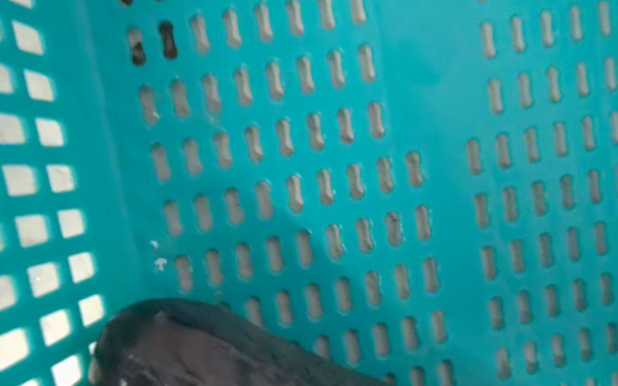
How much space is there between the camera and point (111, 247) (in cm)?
14.0

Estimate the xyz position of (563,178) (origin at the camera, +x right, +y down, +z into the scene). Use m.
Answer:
(0.079, -0.004, 0.153)

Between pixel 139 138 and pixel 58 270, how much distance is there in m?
0.043

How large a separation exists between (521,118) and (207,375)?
11.3 centimetres

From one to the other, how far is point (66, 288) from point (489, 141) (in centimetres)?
12.2

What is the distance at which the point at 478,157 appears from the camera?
0.500ft

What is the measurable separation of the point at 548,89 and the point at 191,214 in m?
0.112

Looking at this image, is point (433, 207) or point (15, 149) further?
point (433, 207)

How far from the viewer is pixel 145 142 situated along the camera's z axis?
14.8 centimetres

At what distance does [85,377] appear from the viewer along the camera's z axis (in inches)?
4.74

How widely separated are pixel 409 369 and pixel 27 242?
0.109 meters

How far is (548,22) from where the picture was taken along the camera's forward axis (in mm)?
153

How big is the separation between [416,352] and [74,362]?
95 mm

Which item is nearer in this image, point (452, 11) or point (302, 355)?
point (302, 355)

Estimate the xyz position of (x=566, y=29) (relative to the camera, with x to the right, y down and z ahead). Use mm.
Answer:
(77, -45, 151)

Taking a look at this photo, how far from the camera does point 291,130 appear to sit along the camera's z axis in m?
0.150

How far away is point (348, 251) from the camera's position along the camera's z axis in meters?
0.151

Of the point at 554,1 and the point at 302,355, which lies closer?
the point at 302,355

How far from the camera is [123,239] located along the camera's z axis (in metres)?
0.146

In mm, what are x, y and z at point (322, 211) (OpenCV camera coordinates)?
(4, 6, 150)

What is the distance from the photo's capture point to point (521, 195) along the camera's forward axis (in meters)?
0.152
